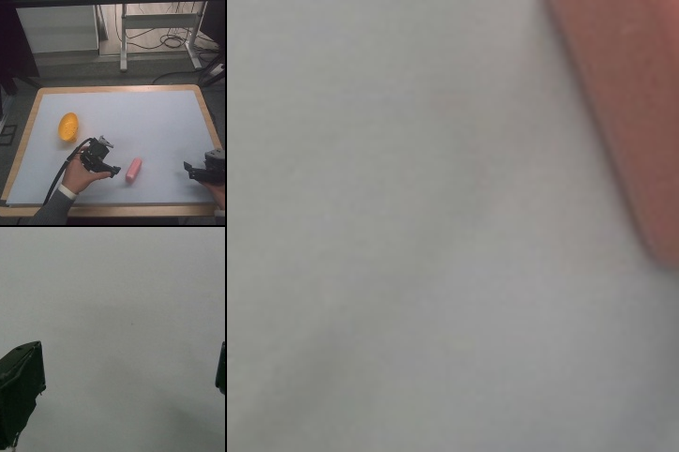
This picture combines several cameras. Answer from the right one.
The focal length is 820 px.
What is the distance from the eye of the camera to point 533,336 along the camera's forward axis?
0.176 m

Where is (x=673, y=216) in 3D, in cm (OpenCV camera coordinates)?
(4.4, -0.2, 16.5)

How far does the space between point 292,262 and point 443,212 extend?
3.4 centimetres

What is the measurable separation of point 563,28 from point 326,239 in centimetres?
7.2

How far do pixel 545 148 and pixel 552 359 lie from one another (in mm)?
47

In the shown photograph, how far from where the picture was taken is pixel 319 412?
16.4 centimetres

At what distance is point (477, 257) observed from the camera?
0.178 meters

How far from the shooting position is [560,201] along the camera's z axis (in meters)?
0.185

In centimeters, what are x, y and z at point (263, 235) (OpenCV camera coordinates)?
(-4.0, 0.2, 17.1)

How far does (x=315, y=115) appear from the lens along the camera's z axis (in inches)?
7.03

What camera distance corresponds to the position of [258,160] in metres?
0.174

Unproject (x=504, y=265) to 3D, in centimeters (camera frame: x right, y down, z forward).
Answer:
(1.1, 0.9, 17.9)

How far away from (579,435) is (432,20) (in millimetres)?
98

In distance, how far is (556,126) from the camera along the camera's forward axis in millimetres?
189

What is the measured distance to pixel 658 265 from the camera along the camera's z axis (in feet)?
0.608

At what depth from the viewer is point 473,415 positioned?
169 millimetres

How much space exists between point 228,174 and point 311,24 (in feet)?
0.129

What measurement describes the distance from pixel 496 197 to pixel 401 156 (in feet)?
0.074
